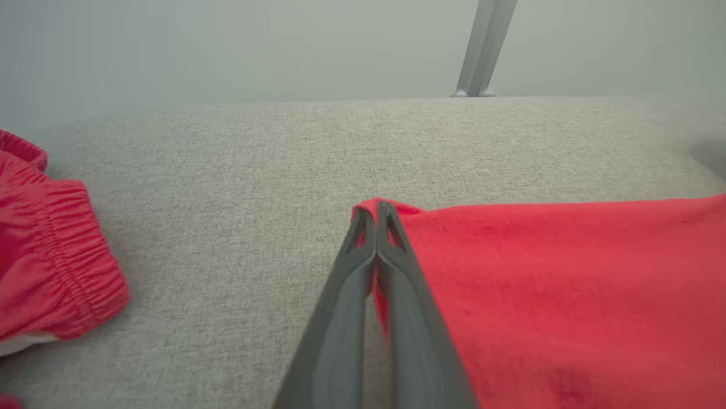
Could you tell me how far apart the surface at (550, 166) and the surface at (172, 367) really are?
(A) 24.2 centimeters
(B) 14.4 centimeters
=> (A)
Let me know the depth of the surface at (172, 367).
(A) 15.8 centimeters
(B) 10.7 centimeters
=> (B)
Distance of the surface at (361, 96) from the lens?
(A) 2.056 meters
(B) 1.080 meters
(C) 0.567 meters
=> (C)
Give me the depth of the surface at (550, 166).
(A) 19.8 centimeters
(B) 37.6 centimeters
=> (A)
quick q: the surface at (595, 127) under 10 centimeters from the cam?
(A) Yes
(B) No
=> (B)
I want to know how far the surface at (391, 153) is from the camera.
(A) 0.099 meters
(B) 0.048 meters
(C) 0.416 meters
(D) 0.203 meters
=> (D)
